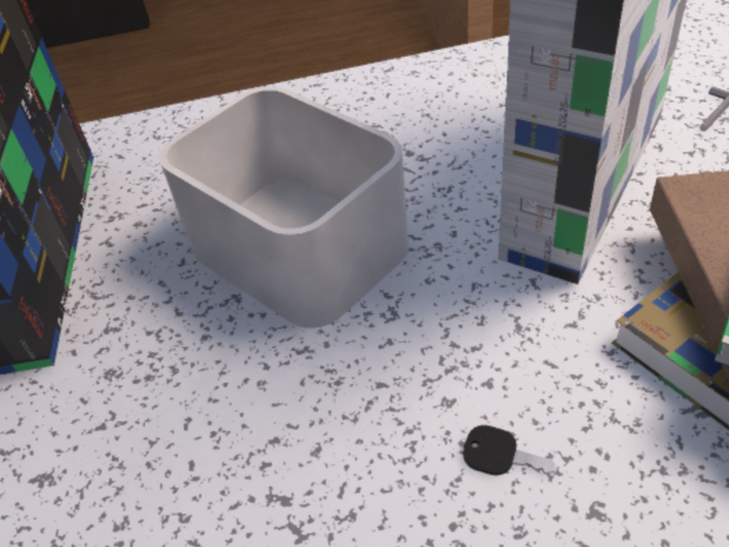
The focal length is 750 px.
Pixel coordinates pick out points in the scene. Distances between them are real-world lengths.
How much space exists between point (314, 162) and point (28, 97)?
0.612 feet

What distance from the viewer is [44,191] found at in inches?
18.90

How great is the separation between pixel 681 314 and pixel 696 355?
0.028 meters

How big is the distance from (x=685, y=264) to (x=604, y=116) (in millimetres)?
106

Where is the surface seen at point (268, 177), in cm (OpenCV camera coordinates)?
(-6.9, -6.9, 54.4)

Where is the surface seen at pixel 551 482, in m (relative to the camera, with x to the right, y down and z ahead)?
(0.092, 0.103, 0.372)

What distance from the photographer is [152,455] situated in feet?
1.327

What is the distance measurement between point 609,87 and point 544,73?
0.032 metres

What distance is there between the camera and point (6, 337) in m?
0.429

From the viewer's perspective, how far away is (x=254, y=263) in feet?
1.447

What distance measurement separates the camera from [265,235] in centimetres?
40.8

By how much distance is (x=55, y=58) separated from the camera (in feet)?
7.672

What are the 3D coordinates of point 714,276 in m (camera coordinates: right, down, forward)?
(0.182, 0.002, 0.390)

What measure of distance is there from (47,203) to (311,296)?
0.187 metres

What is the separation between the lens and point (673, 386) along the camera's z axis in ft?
1.320

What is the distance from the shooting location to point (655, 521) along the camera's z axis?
1.163 feet

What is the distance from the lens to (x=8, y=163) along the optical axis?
43.2 cm
